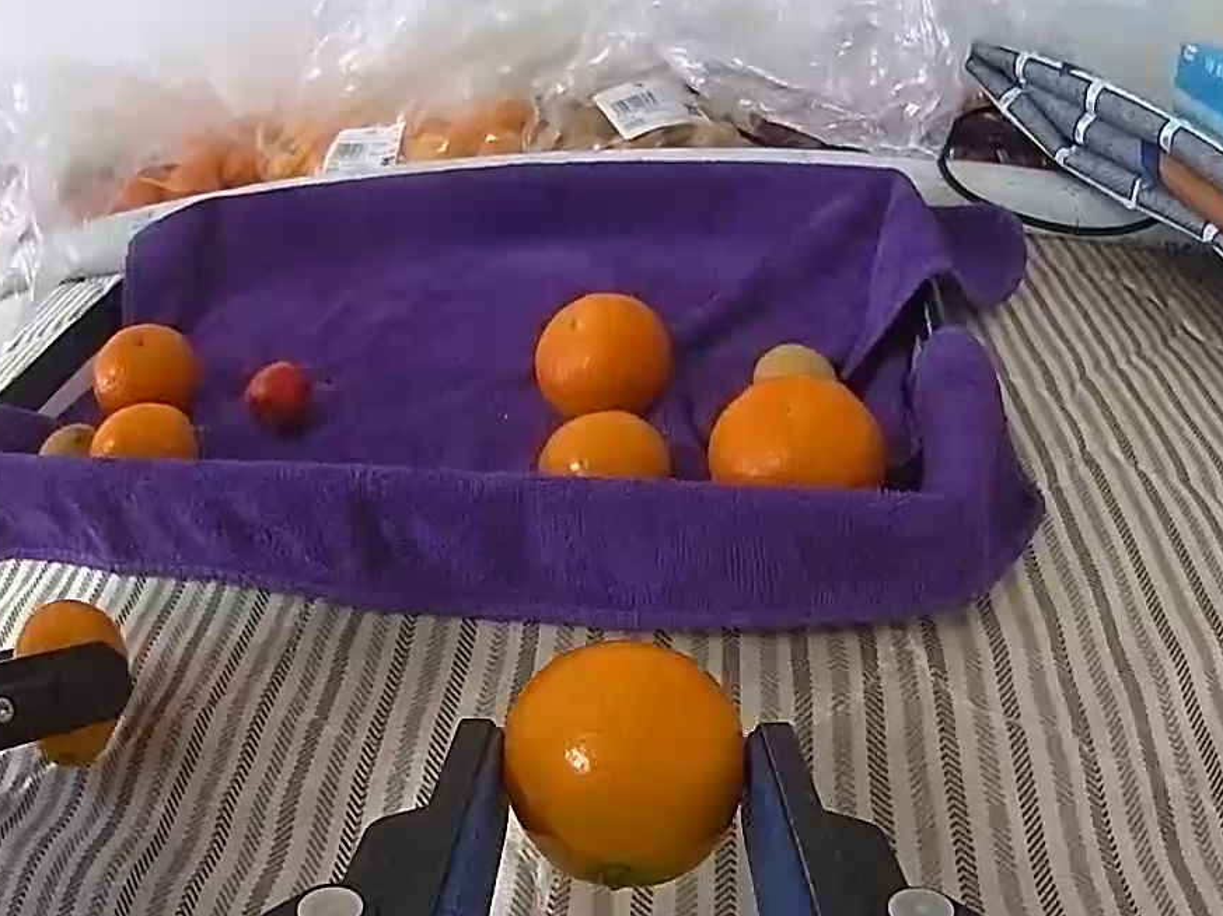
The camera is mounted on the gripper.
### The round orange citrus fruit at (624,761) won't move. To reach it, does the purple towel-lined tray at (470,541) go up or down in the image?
Down.

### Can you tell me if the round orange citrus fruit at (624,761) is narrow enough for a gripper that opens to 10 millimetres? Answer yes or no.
No.

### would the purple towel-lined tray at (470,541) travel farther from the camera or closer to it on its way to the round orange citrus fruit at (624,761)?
Closer.

